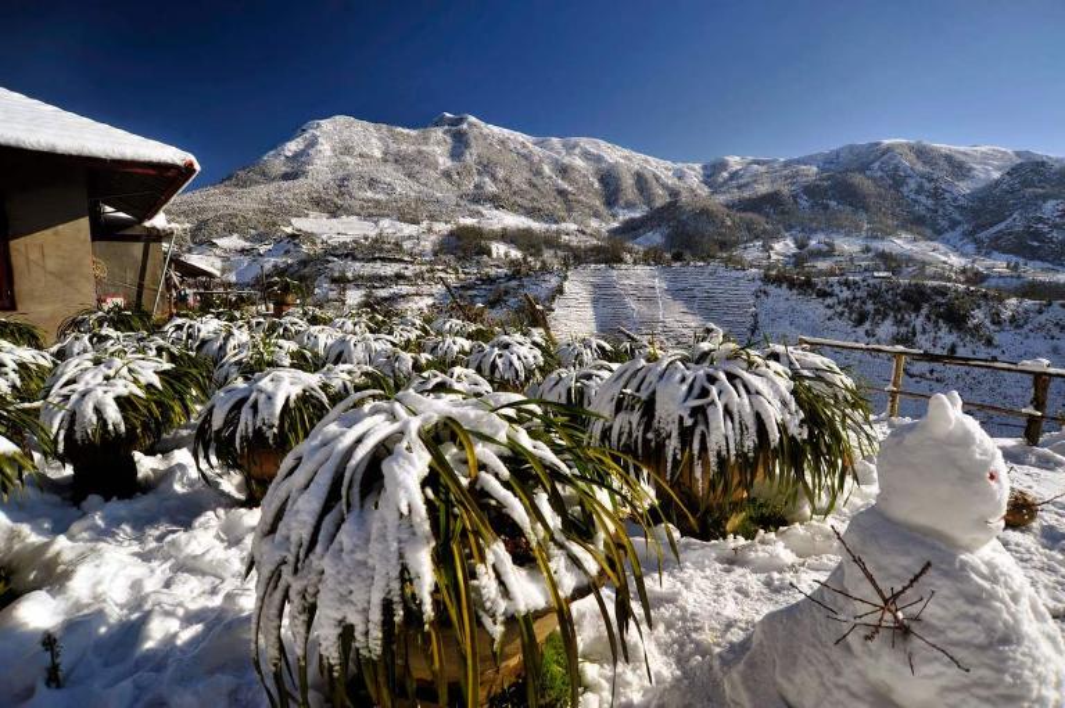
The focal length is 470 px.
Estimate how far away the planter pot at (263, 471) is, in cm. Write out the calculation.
Edges: (276, 447), (247, 503)
Actual span ≈ 31.4 cm
Span in pixels = √((276 - 247)² + (503 - 447)²) = 63 px
Depth = focal length × actual span / span in pixels = 470 × 31.4 / 63 = 234.3 cm
